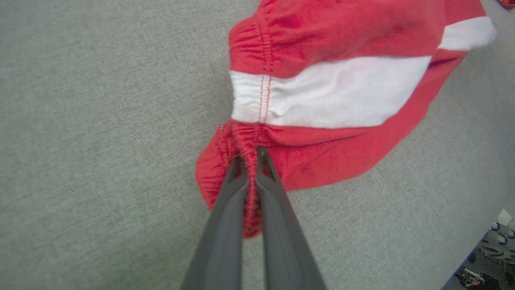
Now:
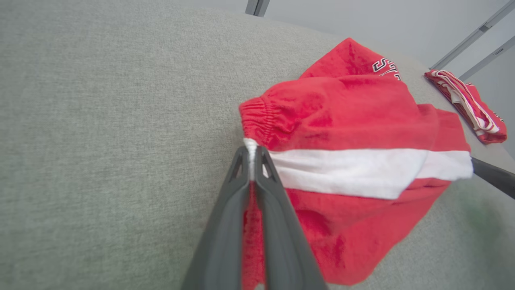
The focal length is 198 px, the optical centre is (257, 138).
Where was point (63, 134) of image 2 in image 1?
[43, 123]
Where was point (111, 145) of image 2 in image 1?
[90, 120]
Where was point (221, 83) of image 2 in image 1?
[181, 18]
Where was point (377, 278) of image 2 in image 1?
[384, 176]
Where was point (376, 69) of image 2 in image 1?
out of view
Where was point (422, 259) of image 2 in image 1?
[431, 149]
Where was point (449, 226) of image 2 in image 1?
[461, 111]
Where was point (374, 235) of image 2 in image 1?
[376, 138]
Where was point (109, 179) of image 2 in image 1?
[101, 152]
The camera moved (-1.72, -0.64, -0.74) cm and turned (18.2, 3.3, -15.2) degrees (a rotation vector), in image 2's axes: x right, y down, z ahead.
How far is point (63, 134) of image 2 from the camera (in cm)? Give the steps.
Same point in image 1: (43, 123)
Lens distortion: too large to triangulate
Estimated depth ≈ 12.0 cm
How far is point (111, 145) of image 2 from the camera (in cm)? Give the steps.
Same point in image 1: (90, 120)
Lens distortion: small
With the camera's turn undone = (90, 120) rotated by (-18.2, -3.3, 15.2) degrees = (75, 137)
Shift in x = 75 − 111 = -36 px
Pixels from centre = 75 − 257 = -182 px
Depth = (focal length × move right − pixels from centre × move ahead) / shift = (198 × (-1.72) − (-182) × (-0.74)) / (-36) = (-340.56 − 134.68) / (-36) = -475.24 / (-36) = 13.2 cm
